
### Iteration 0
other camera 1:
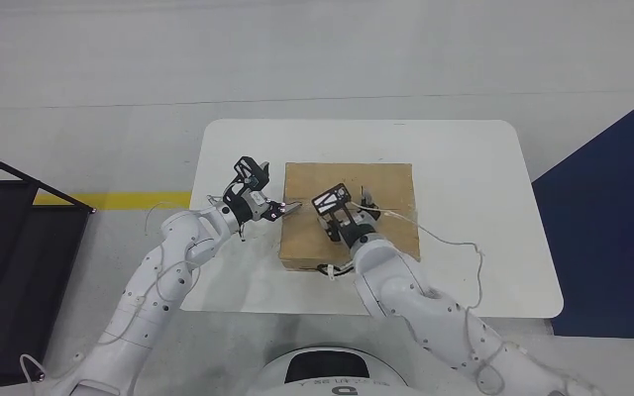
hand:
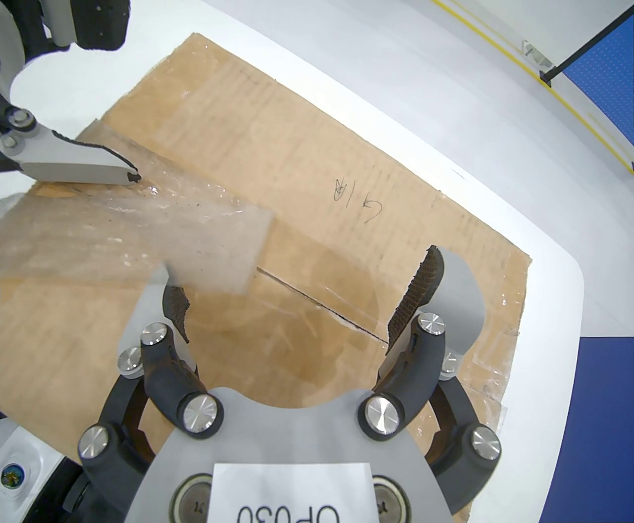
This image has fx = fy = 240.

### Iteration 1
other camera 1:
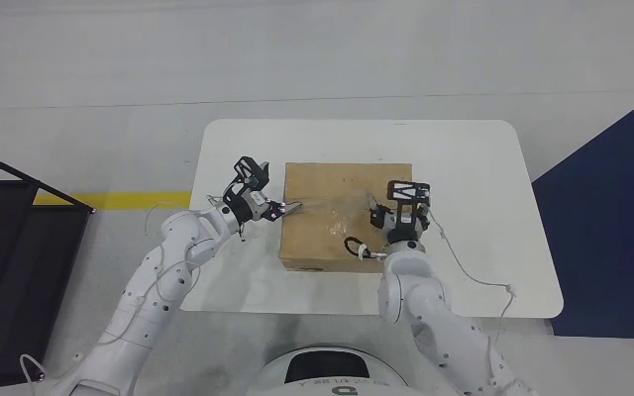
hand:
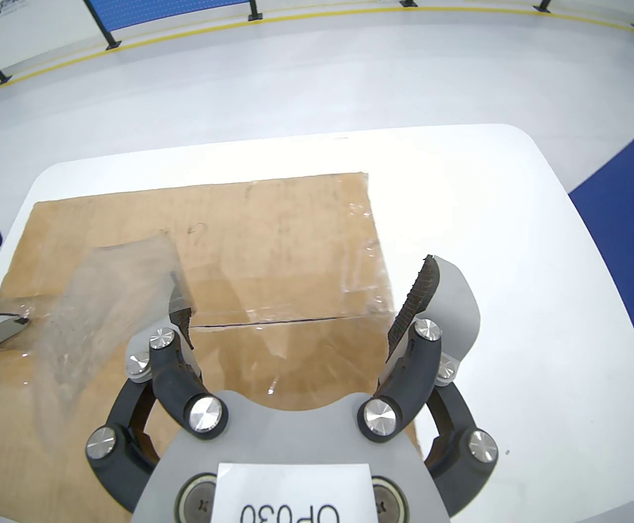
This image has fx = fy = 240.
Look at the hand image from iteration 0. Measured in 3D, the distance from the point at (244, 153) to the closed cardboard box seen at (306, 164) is 0.04 m.
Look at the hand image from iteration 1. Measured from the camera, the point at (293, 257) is 0.18 m away.
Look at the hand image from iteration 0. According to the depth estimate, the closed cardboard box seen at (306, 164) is 0.16 m from the camera.
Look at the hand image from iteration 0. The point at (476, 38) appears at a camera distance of 1.69 m.
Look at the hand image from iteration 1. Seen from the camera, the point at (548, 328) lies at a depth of 0.28 m.
